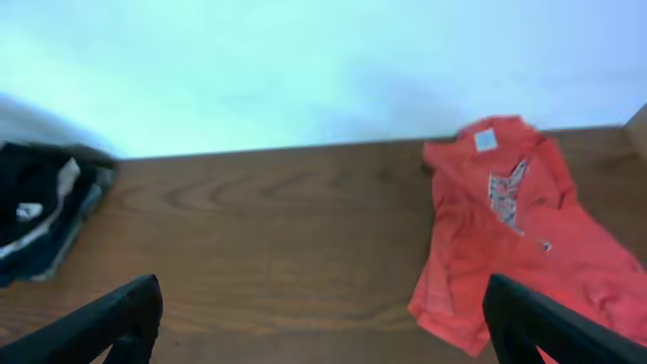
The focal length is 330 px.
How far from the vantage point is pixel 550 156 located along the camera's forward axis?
23.07 inches

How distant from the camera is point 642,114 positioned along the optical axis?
587 millimetres

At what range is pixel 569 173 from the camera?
0.580 meters

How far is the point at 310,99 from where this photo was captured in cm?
57.2

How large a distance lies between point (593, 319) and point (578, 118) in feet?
1.190

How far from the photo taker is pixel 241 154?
694 mm

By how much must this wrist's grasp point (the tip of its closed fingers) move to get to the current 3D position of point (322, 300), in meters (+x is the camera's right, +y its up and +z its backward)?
(0.004, -0.153, -0.418)

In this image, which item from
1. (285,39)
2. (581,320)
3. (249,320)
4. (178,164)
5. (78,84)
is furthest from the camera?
(178,164)

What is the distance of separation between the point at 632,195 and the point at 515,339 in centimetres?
66.3

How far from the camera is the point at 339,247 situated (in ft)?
1.831

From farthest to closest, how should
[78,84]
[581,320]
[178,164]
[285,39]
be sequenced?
1. [178,164]
2. [78,84]
3. [285,39]
4. [581,320]

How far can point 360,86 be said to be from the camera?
21.56 inches

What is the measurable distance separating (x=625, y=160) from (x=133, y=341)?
780mm

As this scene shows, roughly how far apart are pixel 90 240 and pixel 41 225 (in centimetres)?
8.2

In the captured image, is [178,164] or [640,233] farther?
[178,164]

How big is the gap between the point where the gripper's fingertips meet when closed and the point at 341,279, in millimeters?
451

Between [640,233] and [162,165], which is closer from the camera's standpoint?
[640,233]

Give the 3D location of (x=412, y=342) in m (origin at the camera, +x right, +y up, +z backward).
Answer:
(0.132, -0.232, -0.466)

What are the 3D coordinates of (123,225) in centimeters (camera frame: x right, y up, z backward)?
(-38.3, -8.8, -63.2)

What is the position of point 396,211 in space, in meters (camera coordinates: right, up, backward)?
(0.135, -0.055, -0.581)

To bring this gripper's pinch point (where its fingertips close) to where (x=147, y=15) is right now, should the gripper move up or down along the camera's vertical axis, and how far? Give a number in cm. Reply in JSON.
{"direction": "up", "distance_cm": 26.1}

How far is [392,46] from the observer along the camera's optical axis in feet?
1.582

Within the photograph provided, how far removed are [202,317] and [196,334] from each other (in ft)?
0.080

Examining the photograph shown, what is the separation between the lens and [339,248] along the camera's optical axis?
1.827 ft

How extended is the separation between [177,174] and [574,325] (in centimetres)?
71.4

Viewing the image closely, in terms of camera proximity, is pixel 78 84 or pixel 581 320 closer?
pixel 581 320

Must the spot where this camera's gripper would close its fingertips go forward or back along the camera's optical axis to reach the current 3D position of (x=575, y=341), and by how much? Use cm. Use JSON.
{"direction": "back", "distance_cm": 3.2}
